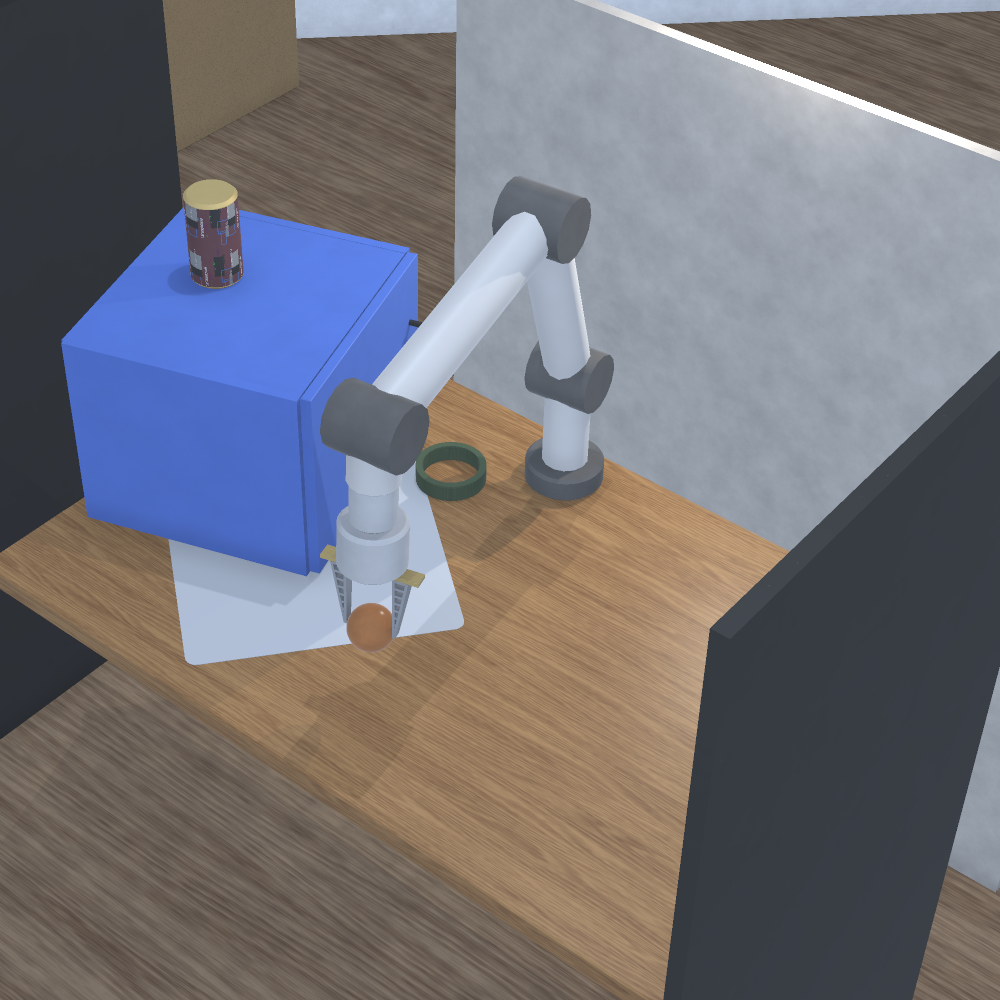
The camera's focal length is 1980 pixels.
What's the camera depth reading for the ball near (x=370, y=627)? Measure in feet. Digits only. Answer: 7.4
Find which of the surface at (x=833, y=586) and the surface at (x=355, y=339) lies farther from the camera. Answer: surface at (x=355, y=339)
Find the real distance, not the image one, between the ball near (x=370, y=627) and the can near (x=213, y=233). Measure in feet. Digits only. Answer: 1.8
